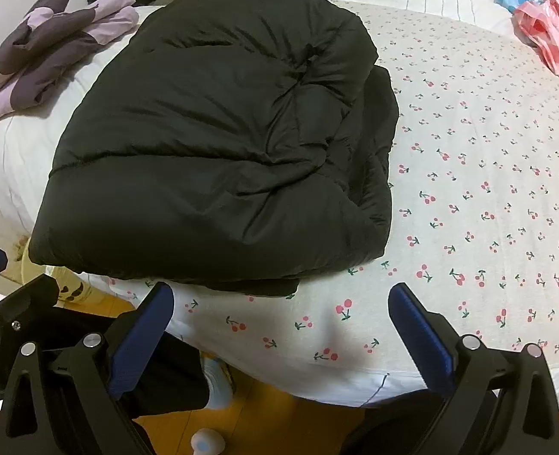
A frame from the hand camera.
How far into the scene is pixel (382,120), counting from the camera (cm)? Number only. 23.9
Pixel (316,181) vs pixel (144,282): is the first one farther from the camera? No.
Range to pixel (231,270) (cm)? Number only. 13.3
